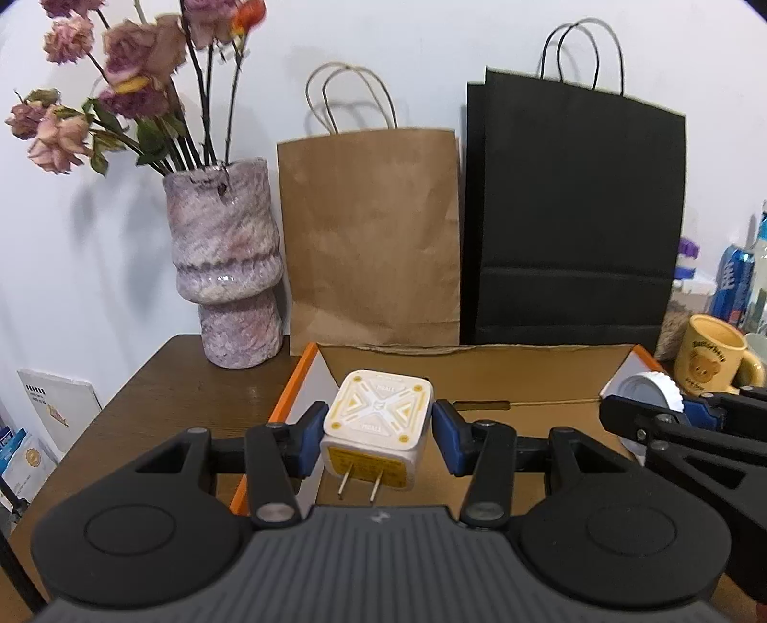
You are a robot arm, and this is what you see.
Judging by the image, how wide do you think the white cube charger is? 0.039 metres.
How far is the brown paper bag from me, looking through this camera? 0.378 metres.
